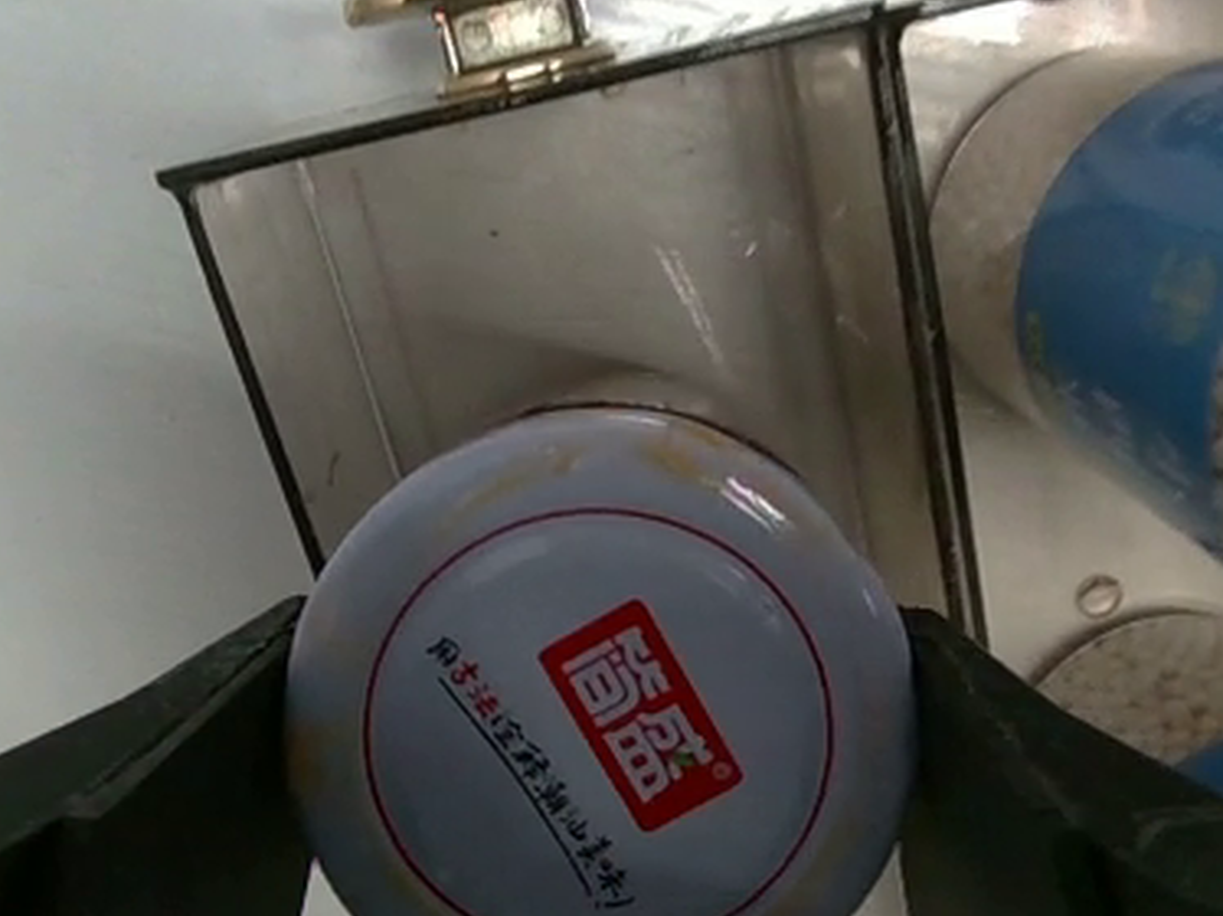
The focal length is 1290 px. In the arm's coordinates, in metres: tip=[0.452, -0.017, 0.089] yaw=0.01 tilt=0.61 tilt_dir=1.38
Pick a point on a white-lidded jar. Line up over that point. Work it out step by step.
White-lidded jar: at (606, 718)
Going straight down, the gripper lands at: (609, 634)
Error right in the picture: about -0.003 m
Error up in the picture: about 0.003 m
Picture right, in the arm's axes = (cos(yaw), sin(yaw)) = (cos(0.01), sin(0.01)) = (1.000, 0.010)
Picture up, in the arm's axes = (-sin(yaw), cos(yaw)) = (-0.010, 1.000)
Move = error right * picture right + error up * picture up = -0.003 * (1.000, 0.010) + 0.003 * (-0.010, 1.000) = (-0.003, 0.003) m
Goal = tip + move = (0.452, -0.017) + (-0.003, 0.003) = (0.449, -0.014) m
Distance to move = sqrt((-0.003)^2 + 0.003^2) = 0.004 m
Already lined up (within 0.02 m)? 0.004 < 0.02, so yes
